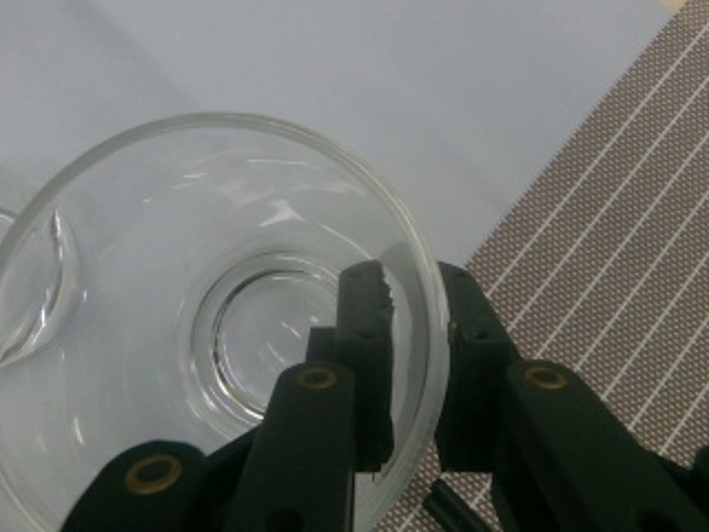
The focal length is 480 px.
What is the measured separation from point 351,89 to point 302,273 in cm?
6.9

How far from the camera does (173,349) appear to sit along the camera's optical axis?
15.6 cm

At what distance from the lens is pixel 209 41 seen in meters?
0.17

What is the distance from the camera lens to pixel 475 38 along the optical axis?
17.9 centimetres

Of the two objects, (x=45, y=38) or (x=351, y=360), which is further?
(x=45, y=38)

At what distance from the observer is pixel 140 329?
0.16 meters

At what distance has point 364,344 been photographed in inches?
3.05

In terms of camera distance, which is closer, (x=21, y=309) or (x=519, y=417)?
(x=519, y=417)

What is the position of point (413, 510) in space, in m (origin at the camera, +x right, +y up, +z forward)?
(0.018, -0.077, 0.150)

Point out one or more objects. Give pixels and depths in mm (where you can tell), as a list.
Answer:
- striped mat (663, 222): 170 mm
- clear glass (209, 322)

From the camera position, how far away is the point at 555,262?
0.17m

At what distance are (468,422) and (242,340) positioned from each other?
0.10 metres

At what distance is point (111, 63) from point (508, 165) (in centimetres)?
14.7

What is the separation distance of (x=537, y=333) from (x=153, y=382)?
12.7 centimetres

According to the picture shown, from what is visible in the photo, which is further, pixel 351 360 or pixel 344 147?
pixel 344 147

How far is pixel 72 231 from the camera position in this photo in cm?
15.0

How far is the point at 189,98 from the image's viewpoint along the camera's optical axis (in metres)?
0.17

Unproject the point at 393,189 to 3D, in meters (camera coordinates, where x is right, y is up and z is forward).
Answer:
(0.013, 0.026, 0.166)
